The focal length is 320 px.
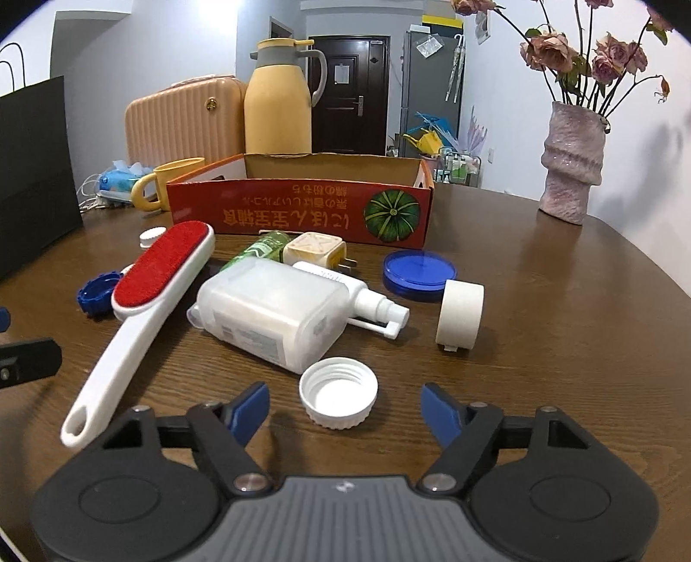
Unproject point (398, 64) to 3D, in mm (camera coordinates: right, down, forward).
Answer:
(730, -3458, 3473)

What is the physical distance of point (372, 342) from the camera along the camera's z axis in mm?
220

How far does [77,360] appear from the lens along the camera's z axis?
0.610 ft

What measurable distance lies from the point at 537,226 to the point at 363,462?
0.499m

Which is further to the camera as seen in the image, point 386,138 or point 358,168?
point 386,138

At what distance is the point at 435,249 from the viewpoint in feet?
1.149

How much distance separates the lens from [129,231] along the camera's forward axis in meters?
0.409

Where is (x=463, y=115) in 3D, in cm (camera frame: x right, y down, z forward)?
(102.8, -173.2, 231.8)

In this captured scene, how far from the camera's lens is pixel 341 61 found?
3571mm

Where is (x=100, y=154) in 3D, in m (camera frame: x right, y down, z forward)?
(-2.864, -1.832, 2.571)

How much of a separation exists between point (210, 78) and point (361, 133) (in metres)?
4.196

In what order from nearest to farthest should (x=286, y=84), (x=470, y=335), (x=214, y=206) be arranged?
1. (x=470, y=335)
2. (x=214, y=206)
3. (x=286, y=84)

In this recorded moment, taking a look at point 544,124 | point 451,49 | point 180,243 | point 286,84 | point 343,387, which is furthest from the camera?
point 451,49

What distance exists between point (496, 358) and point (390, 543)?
0.637 feet

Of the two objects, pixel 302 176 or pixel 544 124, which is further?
pixel 544 124

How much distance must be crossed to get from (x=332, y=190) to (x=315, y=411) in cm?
24.0

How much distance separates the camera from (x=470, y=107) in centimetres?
209.9

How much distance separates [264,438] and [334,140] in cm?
488.1

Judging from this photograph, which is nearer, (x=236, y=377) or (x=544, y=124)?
(x=236, y=377)

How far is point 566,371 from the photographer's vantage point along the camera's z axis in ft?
0.640

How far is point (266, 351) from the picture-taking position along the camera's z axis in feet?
0.609

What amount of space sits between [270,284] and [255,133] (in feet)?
1.643

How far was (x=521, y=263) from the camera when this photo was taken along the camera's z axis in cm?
33.7
